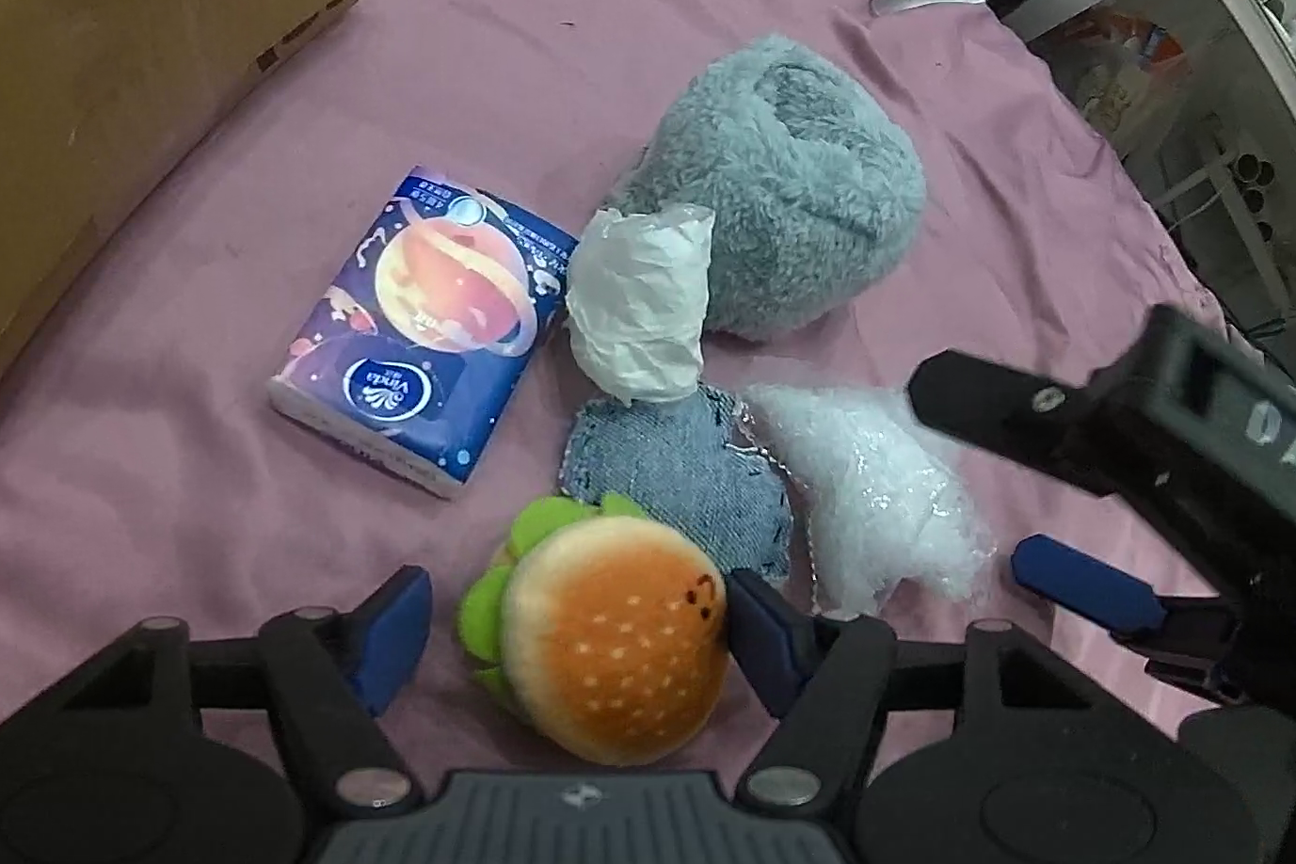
The burger plush is approximately 5 centimeters in width.
The tissue pack is roughly 5 centimeters across.
Straight-line distance, the burger plush at (599, 612) to the tissue pack at (410, 353): 7 centimeters.
